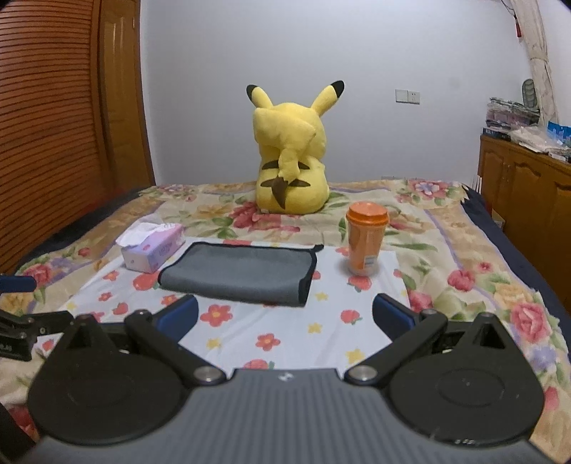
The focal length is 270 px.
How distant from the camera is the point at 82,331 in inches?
2.58

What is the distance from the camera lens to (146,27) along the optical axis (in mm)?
1406

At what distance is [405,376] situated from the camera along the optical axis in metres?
0.051

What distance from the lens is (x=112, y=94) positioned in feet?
4.484

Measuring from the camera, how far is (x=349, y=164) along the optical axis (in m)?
1.718

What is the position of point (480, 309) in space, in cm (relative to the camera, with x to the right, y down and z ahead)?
(36.8, 14.4, 38.9)

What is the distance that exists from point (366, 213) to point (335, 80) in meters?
1.412

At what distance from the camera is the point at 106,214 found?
828 millimetres

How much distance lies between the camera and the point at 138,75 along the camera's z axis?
156.1cm

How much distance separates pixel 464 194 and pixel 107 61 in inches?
88.29

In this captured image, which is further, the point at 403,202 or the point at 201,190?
the point at 201,190

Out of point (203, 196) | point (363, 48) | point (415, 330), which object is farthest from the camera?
point (363, 48)

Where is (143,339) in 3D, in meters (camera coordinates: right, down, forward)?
(-0.044, 0.032, 0.068)

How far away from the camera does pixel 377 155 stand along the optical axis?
5.431ft

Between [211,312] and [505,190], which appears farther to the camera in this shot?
[505,190]

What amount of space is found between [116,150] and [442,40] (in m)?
2.380

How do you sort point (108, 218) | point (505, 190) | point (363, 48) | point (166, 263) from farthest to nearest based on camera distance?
point (363, 48), point (505, 190), point (108, 218), point (166, 263)

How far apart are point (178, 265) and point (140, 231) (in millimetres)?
151

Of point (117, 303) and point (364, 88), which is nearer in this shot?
point (117, 303)

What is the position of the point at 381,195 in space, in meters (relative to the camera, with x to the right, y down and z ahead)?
(0.347, -0.141, 0.925)

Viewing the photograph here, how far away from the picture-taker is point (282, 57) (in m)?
1.460

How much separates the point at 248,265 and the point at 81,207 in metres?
0.788

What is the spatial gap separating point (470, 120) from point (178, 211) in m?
1.867
